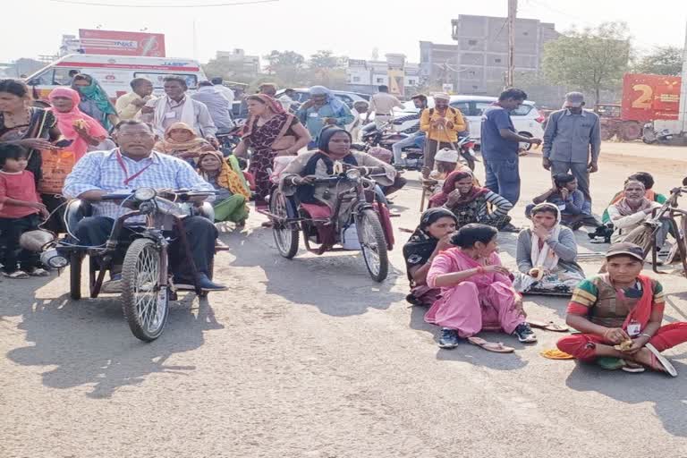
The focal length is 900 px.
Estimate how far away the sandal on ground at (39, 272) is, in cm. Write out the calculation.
Opposite edges: (29, 272), (50, 273)
Actual size ≈ 18.2 cm
Apparent size = √((50 − 29)² + (273 − 272)²) = 21 px
Depth = focal length × actual size / apparent size = 900 × 18.2 / 21 = 780.0 cm
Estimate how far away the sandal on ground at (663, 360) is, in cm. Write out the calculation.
Opposite edges: (648, 343), (675, 376)
Actual size ≈ 24.3 cm
Apparent size = √((675 − 648)² + (376 − 343)²) = 43 px
Depth = focal length × actual size / apparent size = 900 × 24.3 / 43 = 508.6 cm
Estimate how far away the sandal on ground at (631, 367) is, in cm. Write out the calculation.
Opposite edges: (622, 365), (645, 370)
Actual size ≈ 13.3 cm
Apparent size = √((645 − 622)² + (370 − 365)²) = 24 px
Depth = focal length × actual size / apparent size = 900 × 13.3 / 24 = 498.8 cm
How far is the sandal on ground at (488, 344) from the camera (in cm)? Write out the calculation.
Opposite edges: (467, 340), (514, 351)
Actual size ≈ 29.4 cm
Apparent size = √((514 − 467)² + (351 − 340)²) = 48 px
Depth = focal length × actual size / apparent size = 900 × 29.4 / 48 = 551.2 cm
